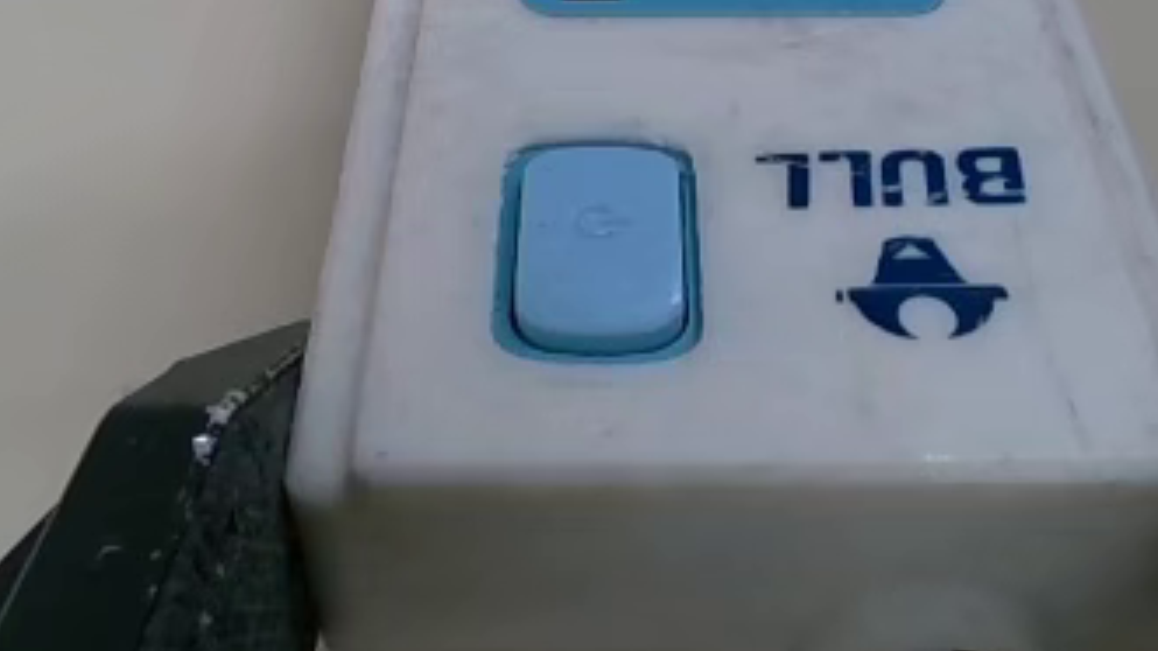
Q: At which pixel can you see the blue switch, and how far away, in cm?
A: (x=596, y=246), 9 cm
Q: Point to a small blue emblem, then give the depth in cm.
A: (x=914, y=281), 9 cm
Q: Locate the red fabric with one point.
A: not in this picture
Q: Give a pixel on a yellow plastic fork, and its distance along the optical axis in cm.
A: yellow plastic fork not visible
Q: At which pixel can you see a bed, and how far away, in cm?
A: no bed in this image
Q: At which pixel can you see the power strip, and how far away, in cm?
A: (x=753, y=82), 10 cm
